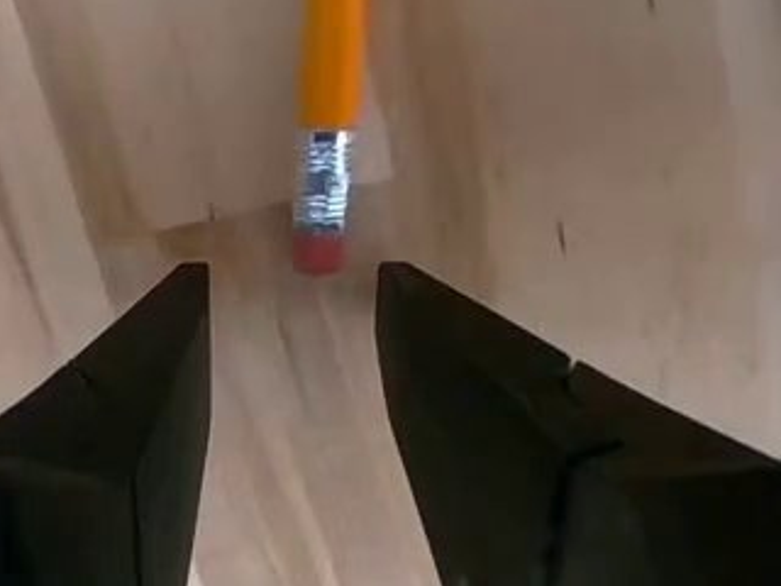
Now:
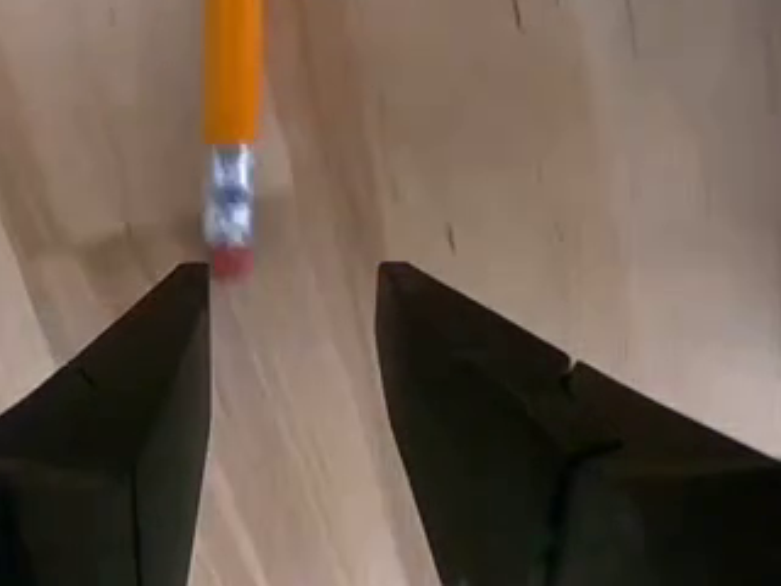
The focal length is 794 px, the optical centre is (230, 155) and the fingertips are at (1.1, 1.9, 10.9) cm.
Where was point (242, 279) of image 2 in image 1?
[332, 272]
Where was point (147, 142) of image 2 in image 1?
[237, 123]
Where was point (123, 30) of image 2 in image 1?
[215, 3]
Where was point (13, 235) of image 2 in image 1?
[88, 216]
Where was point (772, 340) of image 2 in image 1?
out of view
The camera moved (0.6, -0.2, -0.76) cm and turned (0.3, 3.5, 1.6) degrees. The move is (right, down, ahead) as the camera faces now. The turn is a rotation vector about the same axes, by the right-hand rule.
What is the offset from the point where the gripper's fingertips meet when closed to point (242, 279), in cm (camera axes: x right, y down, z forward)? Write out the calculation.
In image 1: (332, 272)
Lens distortion: small
Without the rotation = (332, 272) rotated by (-0.3, -3.5, -1.6) degrees = (286, 273)
Disparity in x = 286 - 242 = 44 px
Pixels from centre = 286 - 230 = 56 px
Depth = (focal length × move right - pixels from centre × move ahead) / disparity = (794 × 0.6 - 56 × (-0.76)) / 44 = (476.4 - (-42.56)) / 44 = 518.96 / 44 = 11.8 cm
Right of the camera = (x - centre x) × depth / focal length = (242 - 230) × 11.8 / 794 = 0.2 cm
Down from the camera = (y - centre y) × depth / focal length = (279 - 155) × 11.8 / 794 = 1.8 cm
From the fingertips = (right, down, depth) - fingertips = (0.2, 1.8, 11.8) - (1.1, 1.9, 10.9) = (-0.9, -0.1, 0.9) cm
Is that point where the fingertips would close? maybe
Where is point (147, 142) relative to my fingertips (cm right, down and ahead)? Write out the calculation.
In image 1: (237, 123)
Lens distortion: small
Without the rotation = (237, 123) rotated by (-0.3, -3.5, -1.6) degrees = (188, 128)
Disparity in x = 188 - 147 = 41 px
Pixels from centre = 188 - 230 = -42 px
Depth = (focal length × move right - pixels from centre × move ahead) / disparity = (794 × 0.6 - (-42) × (-0.76)) / 41 = (476.4 - 31.92) / 41 = 444.48 / 41 = 10.8 cm
Right of the camera = (x - centre x) × depth / focal length = (147 - 230) × 10.8 / 794 = -1.1 cm
Down from the camera = (y - centre y) × depth / focal length = (142 - 155) × 10.8 / 794 = -0.2 cm
From the fingertips = (right, down, depth) - fingertips = (-1.1, -0.2, 10.8) - (1.1, 1.9, 10.9) = (-2.2, -2.1, -0.1) cm
Is that point where the fingertips would close? no
